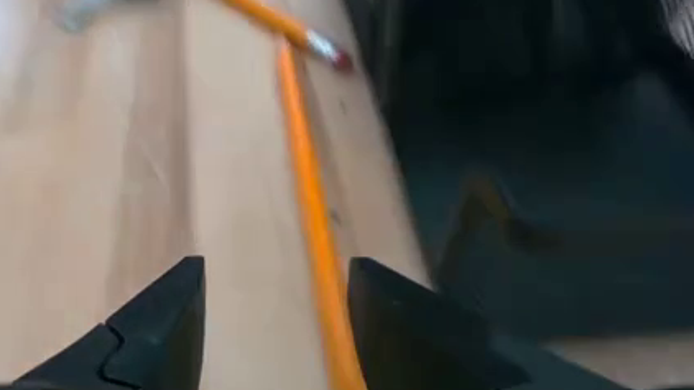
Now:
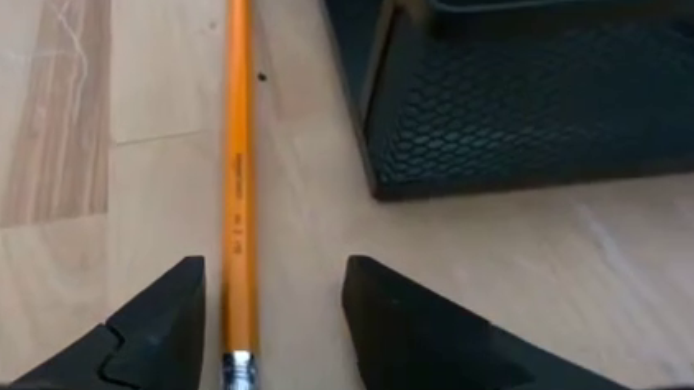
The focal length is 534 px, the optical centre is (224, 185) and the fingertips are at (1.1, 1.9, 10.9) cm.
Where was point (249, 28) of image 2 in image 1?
[321, 168]
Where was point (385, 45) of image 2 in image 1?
[462, 227]
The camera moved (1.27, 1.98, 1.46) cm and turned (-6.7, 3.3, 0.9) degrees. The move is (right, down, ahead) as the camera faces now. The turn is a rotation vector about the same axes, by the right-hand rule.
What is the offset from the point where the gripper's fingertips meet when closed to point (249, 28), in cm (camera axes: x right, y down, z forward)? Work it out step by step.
Match in image 1: (321, 168)
Lens distortion: small
Without the rotation = (321, 168) rotated by (6.7, -3.3, -0.9) degrees = (290, 104)
Shift in y = 104 − 28 = 76 px
Pixels from centre = 104 − 185 = -81 px
Depth = (focal length × move down − pixels from centre × move ahead) / shift = (534 × 1.98 − (-81) × 1.46) / 76 = (1057.32 − (-118.26)) / 76 = 1175.58 / 76 = 15.5 cm
Right of the camera = (x − centre x) × depth / focal length = (249 − 224) × 15.5 / 534 = 0.7 cm
Down from the camera = (y − centre y) × depth / focal length = (28 − 185) × 15.5 / 534 = -4.6 cm
From the fingertips = (right, down, depth) − fingertips = (0.7, -4.6, 15.5) − (1.1, 1.9, 10.9) = (-0.4, -6.5, 4.6) cm
Is that point where the fingertips would close? no
